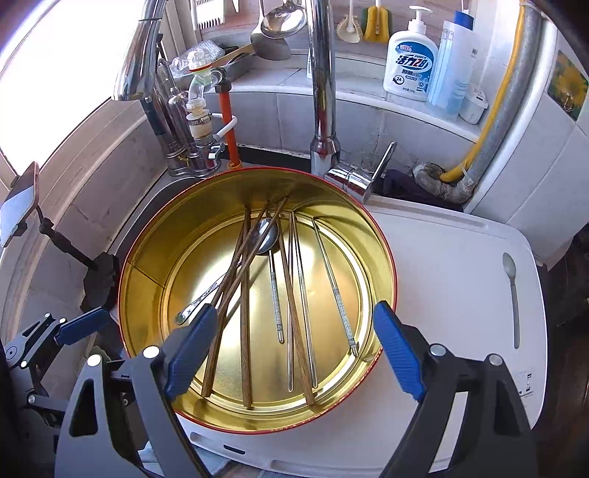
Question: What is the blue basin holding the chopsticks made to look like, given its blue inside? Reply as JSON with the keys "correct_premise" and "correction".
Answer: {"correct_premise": false, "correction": "The basin holding the chopsticks is gold inside, not blue."}

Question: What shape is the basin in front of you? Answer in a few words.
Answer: Round and open-topped

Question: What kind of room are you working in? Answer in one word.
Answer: Kitchen

Question: Let me check the distance from the tall faucet at pixel (324,92) to the board at pixel (460,294). (in mm) A rough figure will do.
Answer: 310

Question: what is distance of the tall faucet at pixel (324,92) to the camera
(in mm) A rough figure will do.
Answer: 222

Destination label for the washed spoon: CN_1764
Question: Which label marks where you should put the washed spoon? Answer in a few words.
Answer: CN_1764

Question: Distance from camera: which is greater, the point at (389,180) or the board at pixel (460,294)?
Answer: point at (389,180)

Question: Compute the depth of the point at (334,262) in camera coordinates. (in mm) A rough figure will do.
Answer: 273

